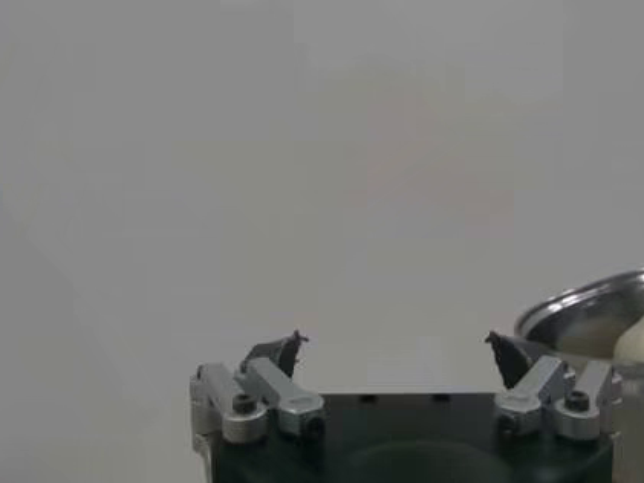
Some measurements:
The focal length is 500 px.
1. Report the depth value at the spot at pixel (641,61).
~25.0 inches
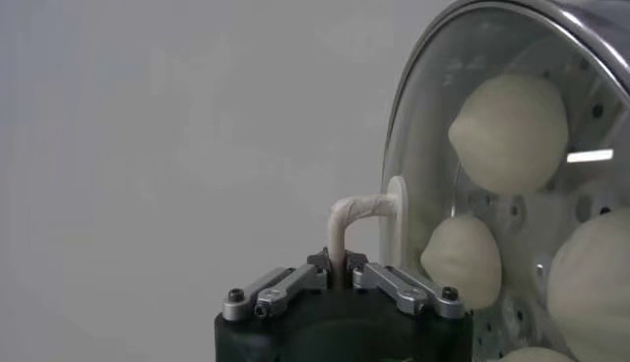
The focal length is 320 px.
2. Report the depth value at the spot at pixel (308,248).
~21.2 inches
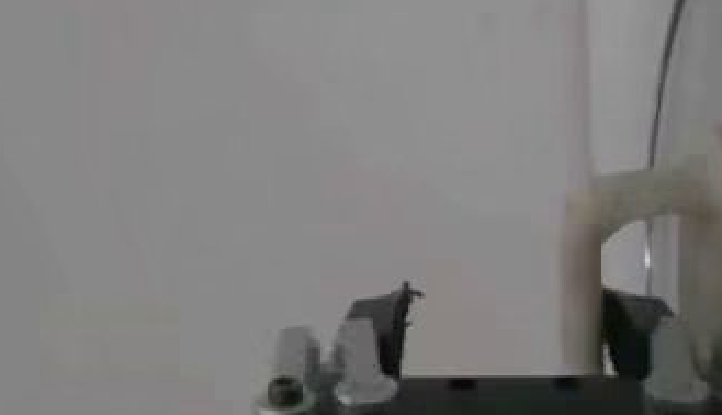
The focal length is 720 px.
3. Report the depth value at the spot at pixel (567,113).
~19.6 inches
